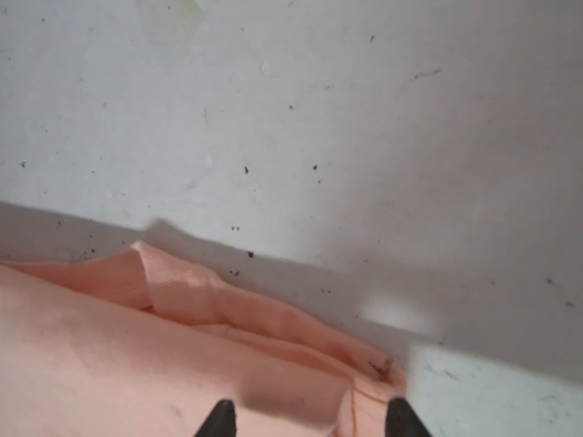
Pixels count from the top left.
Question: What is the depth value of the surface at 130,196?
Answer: 6 in

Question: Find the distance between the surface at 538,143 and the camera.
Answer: 4 in

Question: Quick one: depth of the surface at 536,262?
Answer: 4 in

